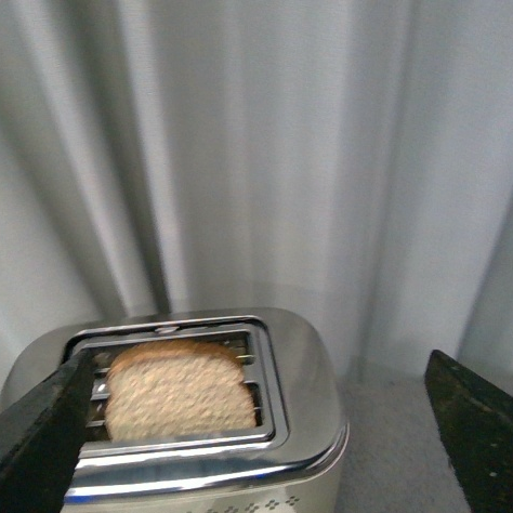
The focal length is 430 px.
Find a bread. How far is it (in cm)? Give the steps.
Pixel: (182, 393)
Opposite edges: (110, 394), (243, 382)
Apparent size = √((243 − 110)² + (394 − 382)²) = 134 px
Physical size ≈ 10.0 cm
Distance = focal length × physical size / apparent size = 430 × 10.0 / 134 = 32.1 cm
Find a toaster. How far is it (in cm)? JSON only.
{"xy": [303, 399], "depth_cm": 30.5}
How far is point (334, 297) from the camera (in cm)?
44.9
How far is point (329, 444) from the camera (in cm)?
27.6
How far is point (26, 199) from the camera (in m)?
0.363
